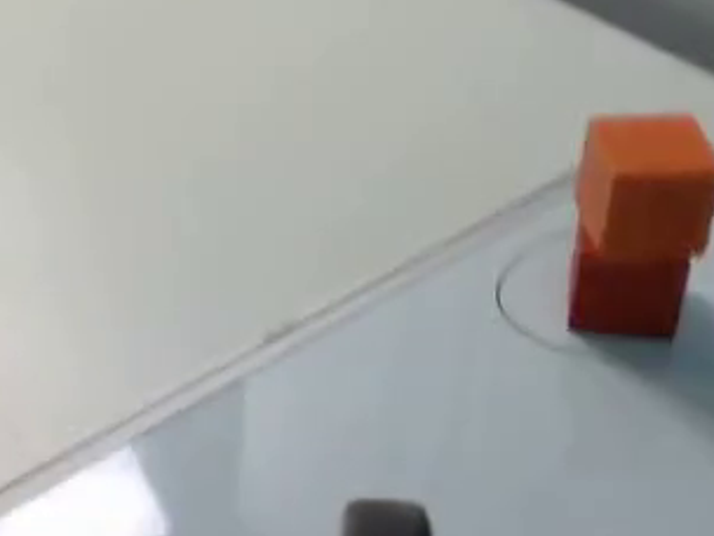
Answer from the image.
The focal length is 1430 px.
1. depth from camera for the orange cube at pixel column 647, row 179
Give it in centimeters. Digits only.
62.1
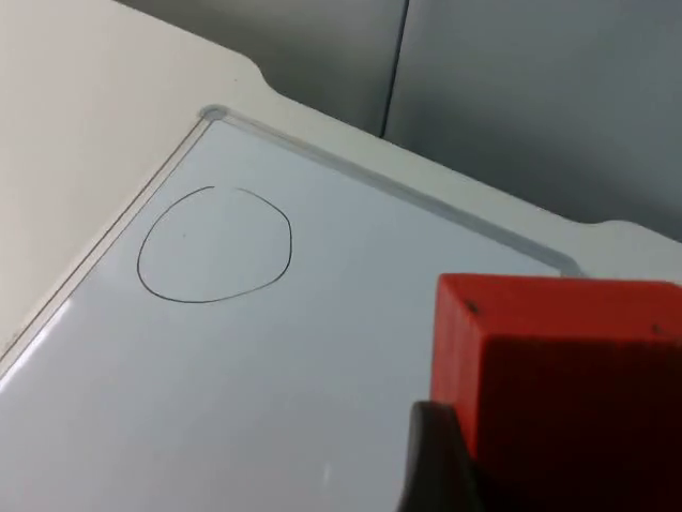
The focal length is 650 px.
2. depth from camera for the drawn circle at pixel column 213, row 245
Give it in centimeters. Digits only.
57.6
